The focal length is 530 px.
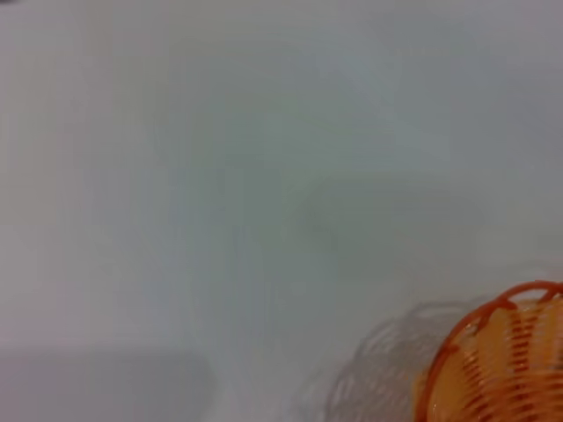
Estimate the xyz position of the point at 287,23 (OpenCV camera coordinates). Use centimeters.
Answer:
(0.7, -11.6, 32.7)

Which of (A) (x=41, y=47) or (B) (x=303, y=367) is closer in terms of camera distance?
(B) (x=303, y=367)

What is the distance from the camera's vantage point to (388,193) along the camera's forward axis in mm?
281

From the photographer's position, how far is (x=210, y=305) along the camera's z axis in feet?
0.738

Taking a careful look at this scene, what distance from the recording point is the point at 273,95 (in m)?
0.295

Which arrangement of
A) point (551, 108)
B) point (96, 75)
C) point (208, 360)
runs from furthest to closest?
1. point (551, 108)
2. point (96, 75)
3. point (208, 360)

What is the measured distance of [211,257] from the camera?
236 mm

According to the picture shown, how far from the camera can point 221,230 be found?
0.800ft

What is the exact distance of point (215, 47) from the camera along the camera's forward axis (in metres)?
0.302

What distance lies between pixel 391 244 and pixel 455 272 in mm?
35

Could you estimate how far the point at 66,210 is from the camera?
0.762 feet

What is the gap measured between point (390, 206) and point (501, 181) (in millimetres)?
76

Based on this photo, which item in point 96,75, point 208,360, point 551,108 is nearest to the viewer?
point 208,360

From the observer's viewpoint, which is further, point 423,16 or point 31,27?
point 423,16

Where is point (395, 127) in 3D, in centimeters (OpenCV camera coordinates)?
(6.8, -4.9, 30.7)

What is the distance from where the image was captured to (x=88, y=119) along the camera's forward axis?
258 mm

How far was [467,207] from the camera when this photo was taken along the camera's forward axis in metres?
0.290

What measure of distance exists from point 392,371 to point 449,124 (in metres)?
0.158

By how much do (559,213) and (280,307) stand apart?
17.9 centimetres

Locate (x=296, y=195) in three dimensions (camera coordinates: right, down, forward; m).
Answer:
(0.011, -0.009, 0.265)

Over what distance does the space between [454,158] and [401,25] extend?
0.346 ft

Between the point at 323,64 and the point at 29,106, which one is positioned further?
the point at 323,64

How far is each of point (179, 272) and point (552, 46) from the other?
0.319 meters
